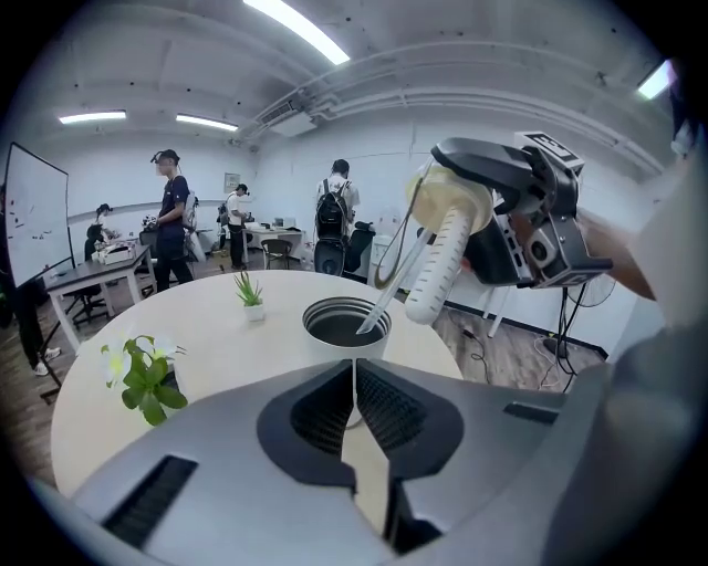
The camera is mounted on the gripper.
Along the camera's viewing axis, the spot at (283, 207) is 11.7ft out.
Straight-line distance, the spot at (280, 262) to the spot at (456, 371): 12.0ft.
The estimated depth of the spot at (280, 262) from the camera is 11.3ft.
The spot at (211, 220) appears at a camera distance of 11.0ft.
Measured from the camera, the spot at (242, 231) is 9.8ft away.
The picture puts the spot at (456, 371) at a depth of 0.9ft.
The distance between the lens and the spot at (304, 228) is 11.1ft.
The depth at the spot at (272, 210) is 12.5ft.
